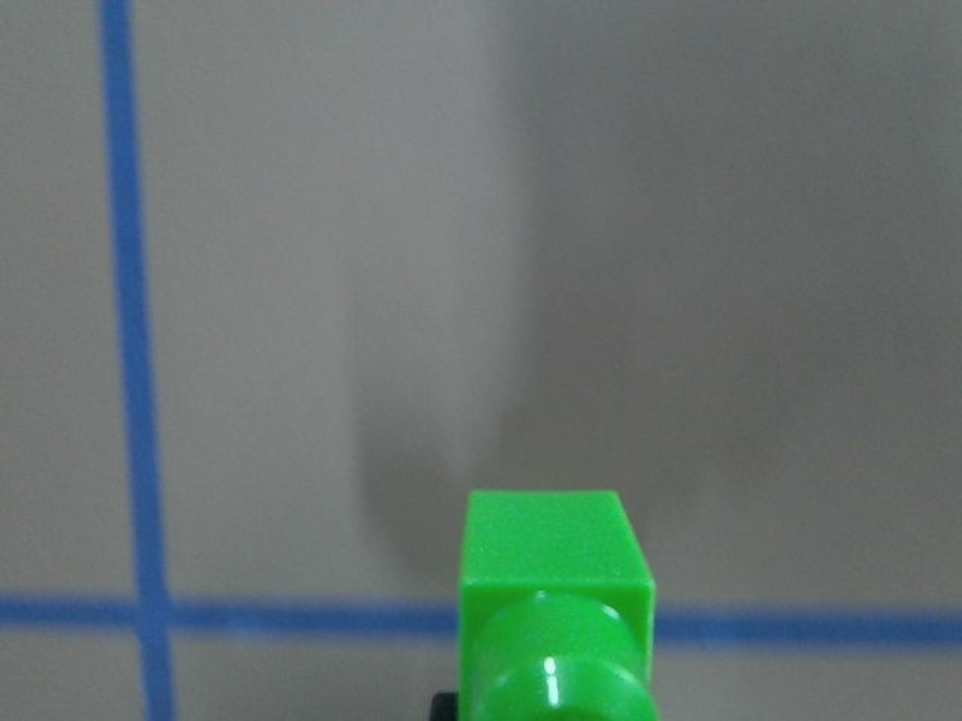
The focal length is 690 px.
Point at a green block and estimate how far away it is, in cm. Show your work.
Location: (555, 616)
Endpoints: (459, 606), (654, 606)
Span in pixels = 654 - 459 = 195 px
Real span ~ 3.7 cm
Depth = focal length * real span / span in pixels = 690 * 3.7 / 195 = 13.1 cm
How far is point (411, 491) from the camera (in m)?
0.202
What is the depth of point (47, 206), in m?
0.207
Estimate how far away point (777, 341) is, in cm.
19.3
